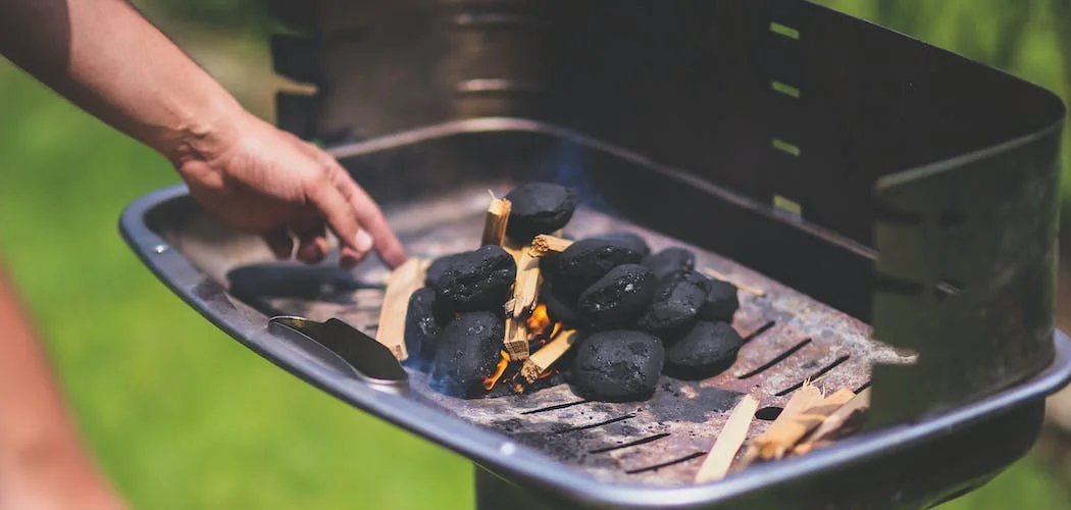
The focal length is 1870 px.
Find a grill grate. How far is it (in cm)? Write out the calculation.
Pixel: (622, 426)
Edges: (237, 293), (901, 362)
Size in pixels = sqrt((901 - 237)^2 + (362 - 293)^2) = 668 px
Physical size ≈ 44.9 cm
Distance from the camera = focal length * physical size / size in pixels = 1870 * 44.9 / 668 = 125.7 cm
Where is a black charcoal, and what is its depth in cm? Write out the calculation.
Pixel: (473, 279)
Edges: (428, 286), (516, 271)
Size in pixels = sqrt((516 - 428)^2 + (286 - 271)^2) = 89 px
Physical size ≈ 5.9 cm
Distance from the camera = focal length * physical size / size in pixels = 1870 * 5.9 / 89 = 124.0 cm
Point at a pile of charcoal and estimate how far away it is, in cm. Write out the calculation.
Pixel: (581, 304)
Edges: (408, 304), (732, 314)
Size in pixels = sqrt((732 - 408)^2 + (314 - 304)^2) = 324 px
Physical size ≈ 21.9 cm
Distance from the camera = focal length * physical size / size in pixels = 1870 * 21.9 / 324 = 126.4 cm
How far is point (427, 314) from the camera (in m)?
1.289
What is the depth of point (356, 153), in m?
1.524
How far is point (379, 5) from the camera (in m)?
1.529
